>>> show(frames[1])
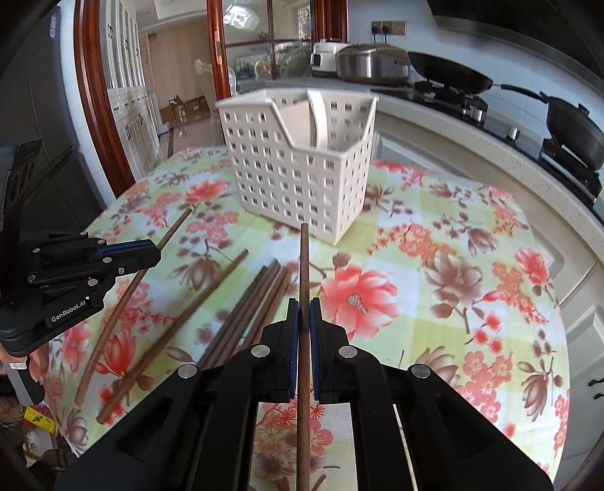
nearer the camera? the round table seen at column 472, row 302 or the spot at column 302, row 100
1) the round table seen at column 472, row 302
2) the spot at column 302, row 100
1)
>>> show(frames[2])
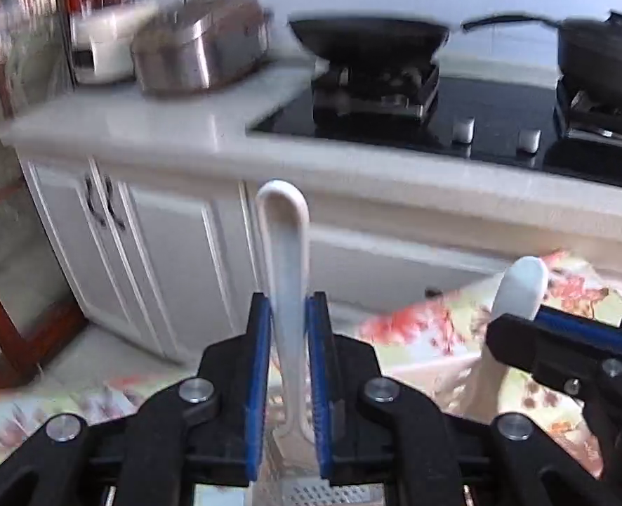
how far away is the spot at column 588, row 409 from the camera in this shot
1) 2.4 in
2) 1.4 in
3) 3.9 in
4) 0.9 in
3)
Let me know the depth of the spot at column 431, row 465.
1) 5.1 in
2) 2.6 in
2)
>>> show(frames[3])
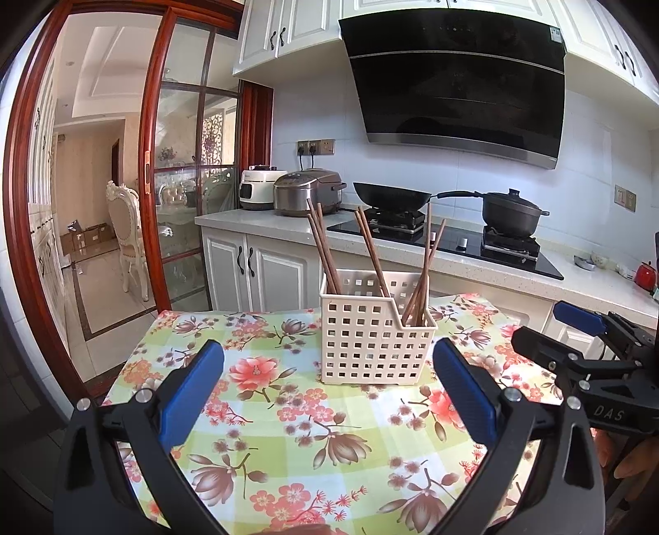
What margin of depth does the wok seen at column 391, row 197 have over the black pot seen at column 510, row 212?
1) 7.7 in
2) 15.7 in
1)
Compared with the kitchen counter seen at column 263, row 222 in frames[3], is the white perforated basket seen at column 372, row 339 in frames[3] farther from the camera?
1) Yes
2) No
2)
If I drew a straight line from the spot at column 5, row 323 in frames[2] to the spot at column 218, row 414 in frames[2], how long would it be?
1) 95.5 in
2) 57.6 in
2)
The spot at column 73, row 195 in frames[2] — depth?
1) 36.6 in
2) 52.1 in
1)
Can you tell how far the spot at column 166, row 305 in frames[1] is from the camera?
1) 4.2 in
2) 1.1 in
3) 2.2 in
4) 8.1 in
4)
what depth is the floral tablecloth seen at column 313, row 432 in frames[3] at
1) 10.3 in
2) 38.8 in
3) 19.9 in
1)
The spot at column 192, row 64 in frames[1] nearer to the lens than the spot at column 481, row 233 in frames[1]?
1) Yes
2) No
2)
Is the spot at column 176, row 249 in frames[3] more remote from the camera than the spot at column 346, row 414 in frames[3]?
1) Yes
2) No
1)
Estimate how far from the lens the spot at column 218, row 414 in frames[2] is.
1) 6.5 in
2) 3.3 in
2)
